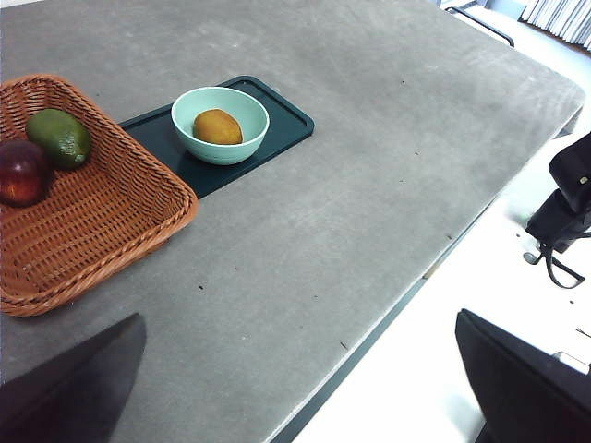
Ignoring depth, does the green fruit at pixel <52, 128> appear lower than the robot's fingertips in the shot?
No.

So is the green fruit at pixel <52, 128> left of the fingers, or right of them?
Left, no doubt.

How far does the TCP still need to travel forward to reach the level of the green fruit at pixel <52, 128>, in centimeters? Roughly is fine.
About 35 cm.

